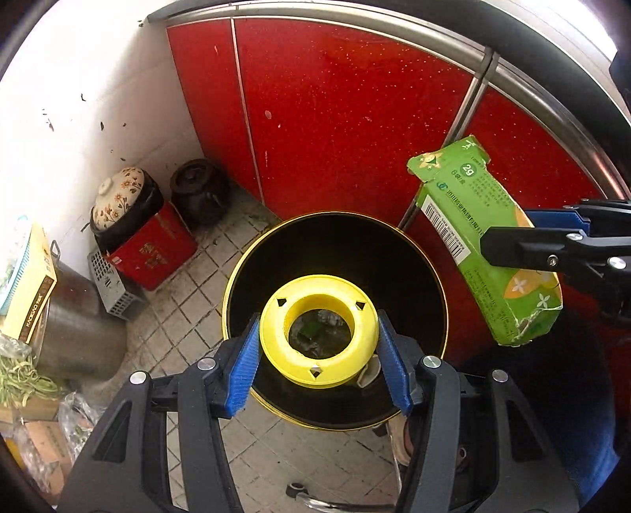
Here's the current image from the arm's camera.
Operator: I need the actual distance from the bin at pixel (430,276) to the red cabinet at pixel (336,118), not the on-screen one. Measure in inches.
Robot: 9.6 inches.
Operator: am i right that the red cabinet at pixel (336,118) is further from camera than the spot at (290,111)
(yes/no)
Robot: No.
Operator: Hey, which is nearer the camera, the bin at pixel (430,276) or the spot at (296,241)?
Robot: The bin at pixel (430,276).
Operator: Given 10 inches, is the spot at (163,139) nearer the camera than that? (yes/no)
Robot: No.
